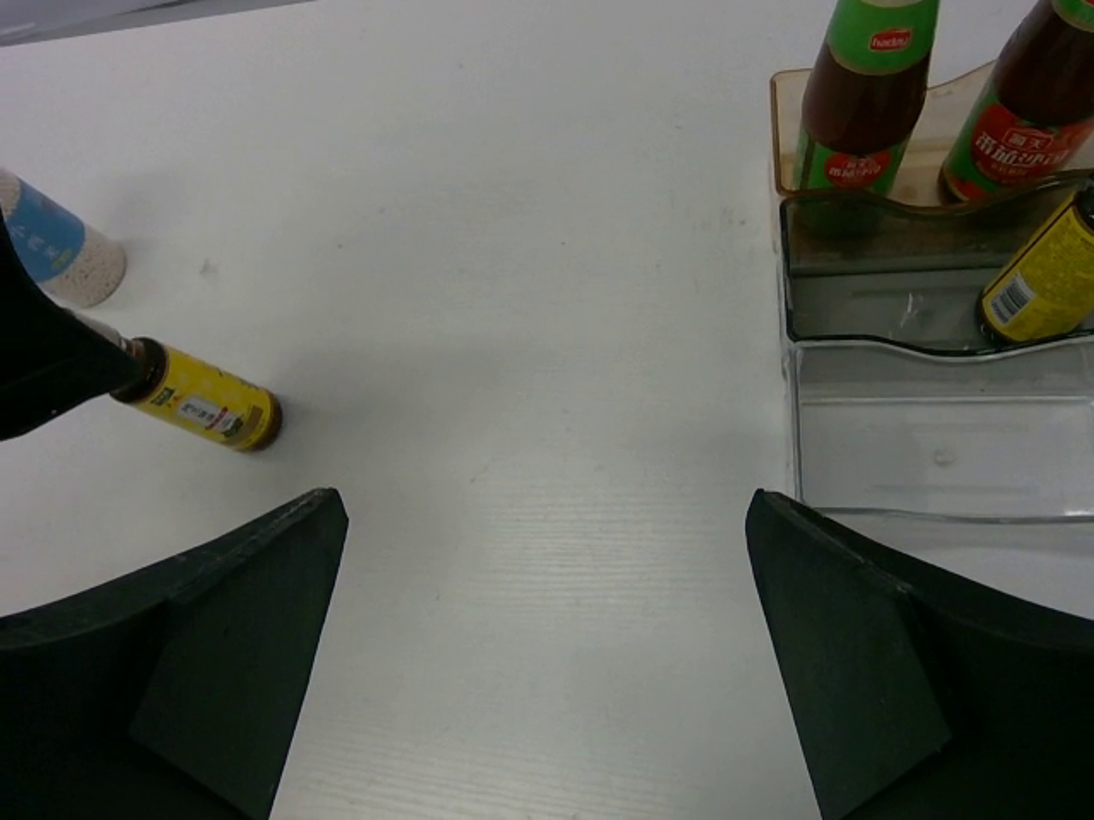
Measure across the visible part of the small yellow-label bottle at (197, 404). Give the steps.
Real size ≈ 3.8 cm
Opposite edges: (186, 430), (213, 367)
Apparent size = √((213 − 186)² + (430 − 367)²) = 69 px
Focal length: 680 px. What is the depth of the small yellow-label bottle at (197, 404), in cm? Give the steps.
Depth = focal length × real size ÷ apparent size = 680 × 3.8 ÷ 69 = 37.4 cm
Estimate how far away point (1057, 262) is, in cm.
27.9
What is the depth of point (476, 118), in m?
0.48
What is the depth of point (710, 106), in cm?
44.0
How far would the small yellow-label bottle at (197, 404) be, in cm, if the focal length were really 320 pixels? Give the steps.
Depth = focal length × real size ÷ apparent size = 320 × 3.8 ÷ 69 = 17.6 cm
